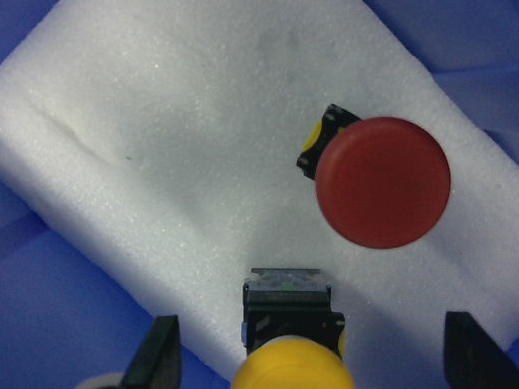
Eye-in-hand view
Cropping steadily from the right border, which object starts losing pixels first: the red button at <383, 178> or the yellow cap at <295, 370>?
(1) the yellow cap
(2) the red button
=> 2
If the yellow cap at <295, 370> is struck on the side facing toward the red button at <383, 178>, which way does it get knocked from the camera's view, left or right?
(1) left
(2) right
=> 1
